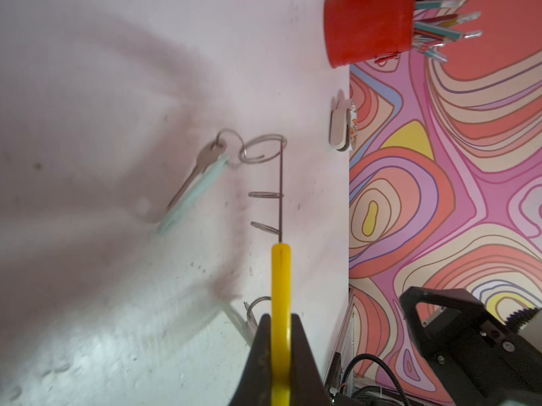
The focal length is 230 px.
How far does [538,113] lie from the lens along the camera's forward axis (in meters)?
0.419

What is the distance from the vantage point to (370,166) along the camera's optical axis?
58.5 cm

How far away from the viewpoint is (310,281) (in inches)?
12.72

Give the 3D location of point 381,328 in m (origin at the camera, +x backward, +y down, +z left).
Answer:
(-0.651, 0.338, -0.320)

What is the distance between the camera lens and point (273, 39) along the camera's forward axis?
20.3 cm

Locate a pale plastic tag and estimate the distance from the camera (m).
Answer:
(193, 196), 0.132 m

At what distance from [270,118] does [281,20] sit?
3.68 inches

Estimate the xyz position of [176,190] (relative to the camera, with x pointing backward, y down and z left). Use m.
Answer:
(-0.123, -0.006, 0.050)

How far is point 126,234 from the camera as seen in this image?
0.101 metres

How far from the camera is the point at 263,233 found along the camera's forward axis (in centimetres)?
20.2

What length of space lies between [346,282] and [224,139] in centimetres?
51.4

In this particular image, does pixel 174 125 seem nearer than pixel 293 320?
No

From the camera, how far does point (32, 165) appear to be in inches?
2.95

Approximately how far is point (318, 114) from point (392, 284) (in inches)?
20.05

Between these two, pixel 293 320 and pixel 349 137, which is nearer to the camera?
pixel 293 320

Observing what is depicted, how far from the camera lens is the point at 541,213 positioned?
0.441 metres

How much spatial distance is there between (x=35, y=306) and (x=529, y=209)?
712mm

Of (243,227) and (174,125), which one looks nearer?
(174,125)
